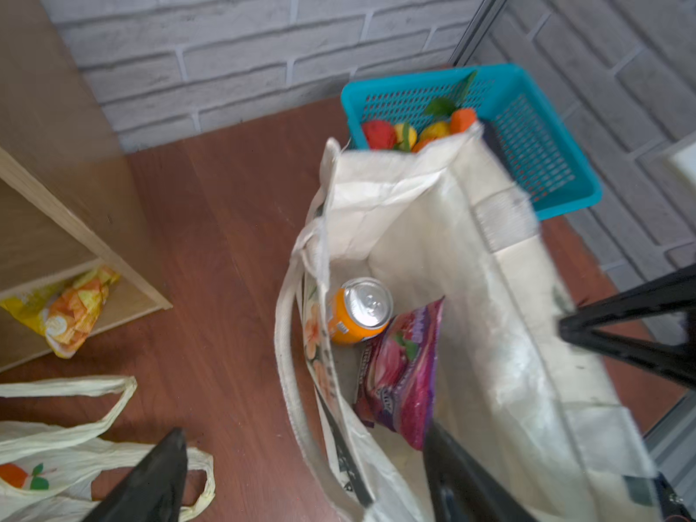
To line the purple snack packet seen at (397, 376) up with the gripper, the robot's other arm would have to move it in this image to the left.
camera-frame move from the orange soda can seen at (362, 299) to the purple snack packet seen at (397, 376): 3 cm to the right, 7 cm down and 3 cm back
